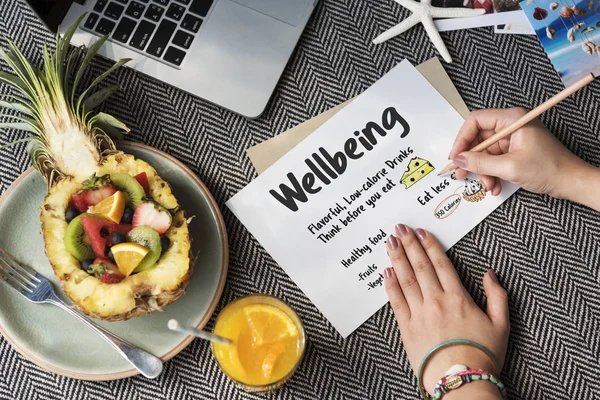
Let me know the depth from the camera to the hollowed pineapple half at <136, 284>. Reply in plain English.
Approximately 32.9 inches.
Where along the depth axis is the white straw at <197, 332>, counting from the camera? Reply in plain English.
Looks like 33.2 inches.
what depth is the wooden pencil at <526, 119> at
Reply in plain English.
The camera is 35.2 inches from the wooden pencil at <526, 119>.
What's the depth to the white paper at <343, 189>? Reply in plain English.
Depth: 37.5 inches.
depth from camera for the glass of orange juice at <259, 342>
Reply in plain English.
35.0 inches, roughly.
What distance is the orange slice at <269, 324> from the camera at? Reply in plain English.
It's 35.2 inches away.
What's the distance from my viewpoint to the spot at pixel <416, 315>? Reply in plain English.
I'd estimate 36.7 inches.
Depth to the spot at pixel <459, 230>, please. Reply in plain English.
Its depth is about 37.4 inches.
